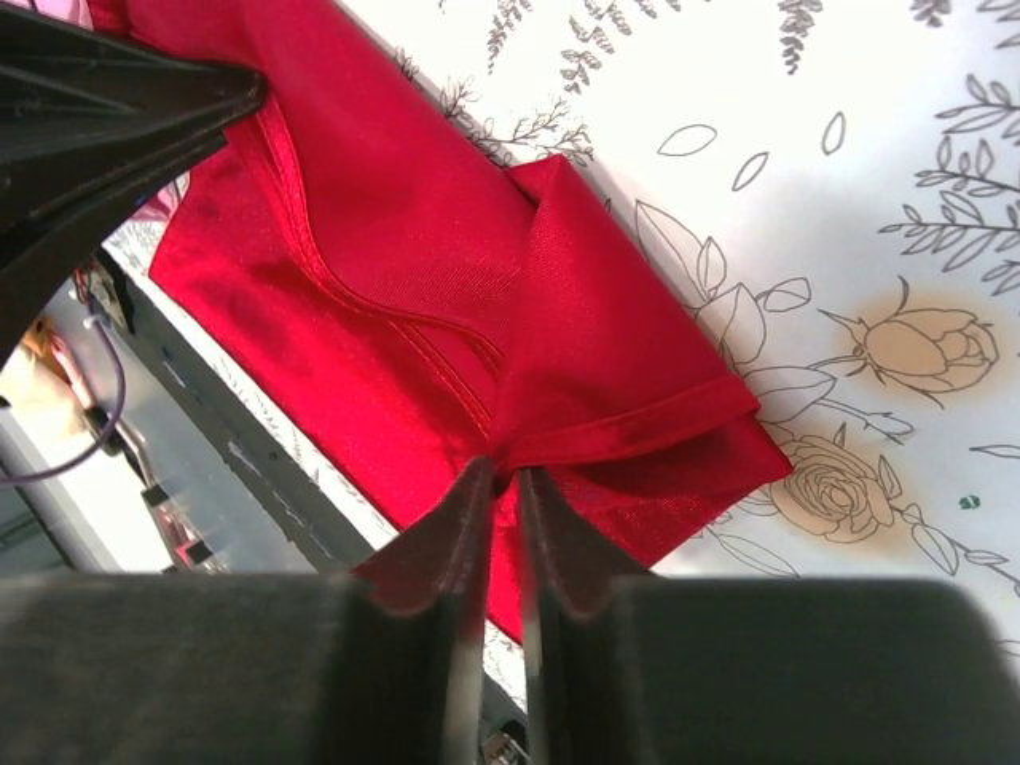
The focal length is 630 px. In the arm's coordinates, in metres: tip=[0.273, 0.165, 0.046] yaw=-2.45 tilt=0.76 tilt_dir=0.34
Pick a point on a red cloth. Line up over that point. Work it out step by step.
Red cloth: at (437, 309)
Spot straight below the gripper: (592, 402)
Error right in the picture ≈ -0.042 m
Error up in the picture ≈ 0.019 m
Picture right, in the arm's axes = (cos(yaw), sin(yaw)) = (cos(-2.45), sin(-2.45)) = (-0.770, -0.638)
Picture up, in the arm's axes = (-sin(yaw), cos(yaw)) = (0.638, -0.770)
Move = error right × picture right + error up × picture up = -0.042 × (-0.770, -0.638) + 0.019 × (0.638, -0.770) = (0.044, 0.012) m
New position = tip + move = (0.273, 0.165) + (0.044, 0.012) = (0.317, 0.177) m
Distance to move = √(0.044² + 0.012²) = 0.046 m
Lined up already (within 0.02 m)? 0.046 ≥ 0.02, so no
